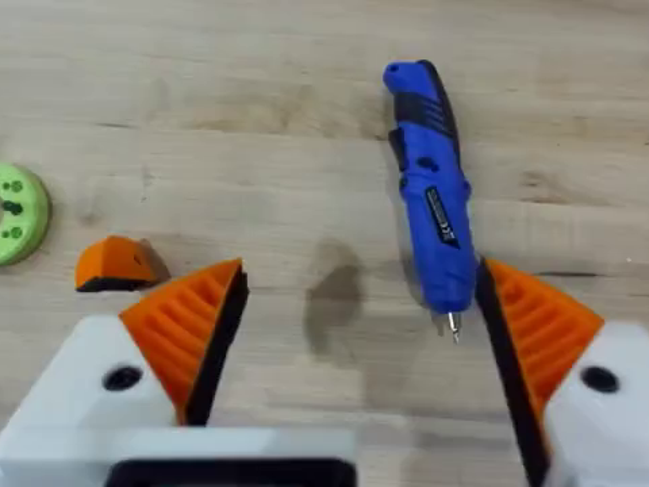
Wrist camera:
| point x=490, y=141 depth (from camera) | 42 cm |
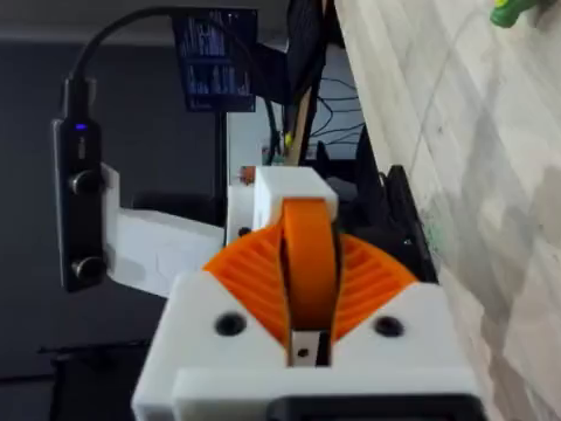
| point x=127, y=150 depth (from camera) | 264 cm |
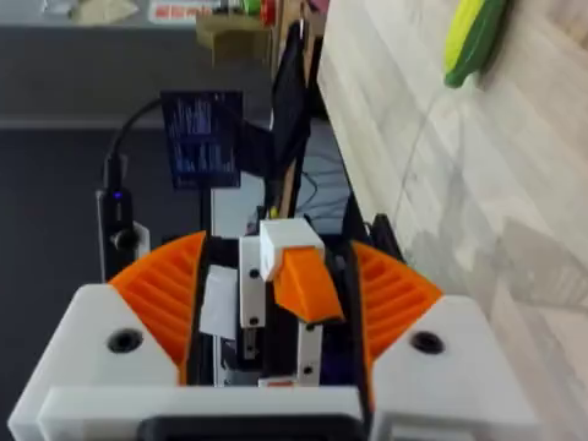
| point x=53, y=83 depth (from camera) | 323 cm |
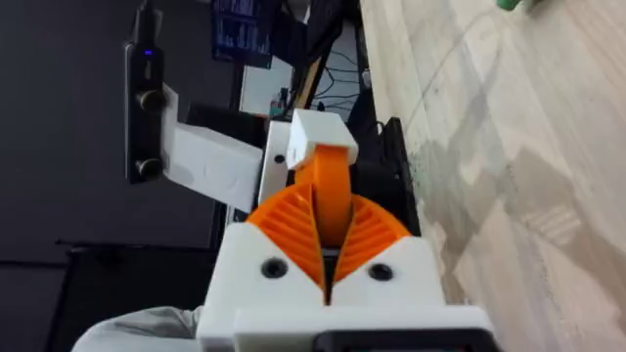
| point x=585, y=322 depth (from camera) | 22 cm |
